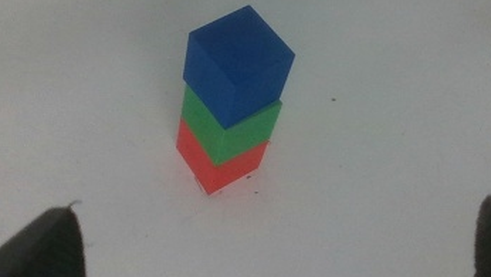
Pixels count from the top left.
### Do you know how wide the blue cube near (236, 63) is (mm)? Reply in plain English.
66 mm wide.

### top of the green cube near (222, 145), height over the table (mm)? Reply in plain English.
It reaches 102 mm.

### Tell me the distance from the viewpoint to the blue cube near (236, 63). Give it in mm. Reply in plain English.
The depth is 400 mm.

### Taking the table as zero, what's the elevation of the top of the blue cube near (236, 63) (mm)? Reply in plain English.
It reaches 153 mm.

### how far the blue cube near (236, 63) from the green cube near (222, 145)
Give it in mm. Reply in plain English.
roughly 74 mm

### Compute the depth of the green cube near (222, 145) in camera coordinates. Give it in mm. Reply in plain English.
Maybe 448 mm.

